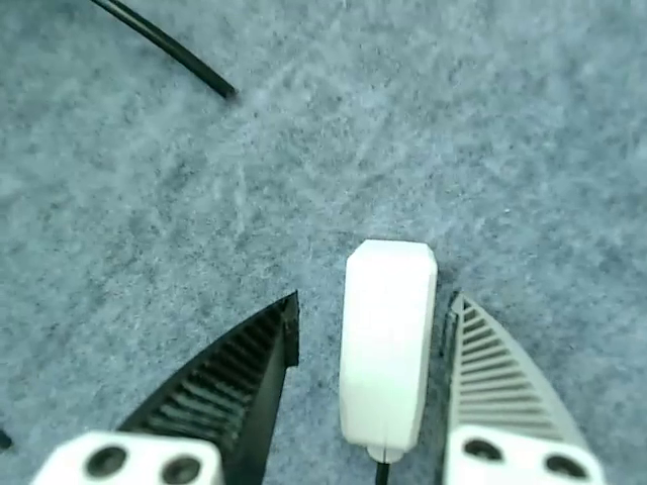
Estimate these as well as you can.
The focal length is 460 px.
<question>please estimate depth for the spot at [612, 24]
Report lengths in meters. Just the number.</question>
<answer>0.124</answer>
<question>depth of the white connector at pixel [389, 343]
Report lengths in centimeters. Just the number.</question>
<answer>11.4</answer>
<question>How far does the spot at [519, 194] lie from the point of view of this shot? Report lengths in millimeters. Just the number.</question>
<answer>129</answer>
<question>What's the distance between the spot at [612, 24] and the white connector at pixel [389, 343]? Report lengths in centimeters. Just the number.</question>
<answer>10.5</answer>
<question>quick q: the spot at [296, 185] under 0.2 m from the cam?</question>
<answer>Yes</answer>
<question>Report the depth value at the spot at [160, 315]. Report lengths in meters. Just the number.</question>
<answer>0.145</answer>
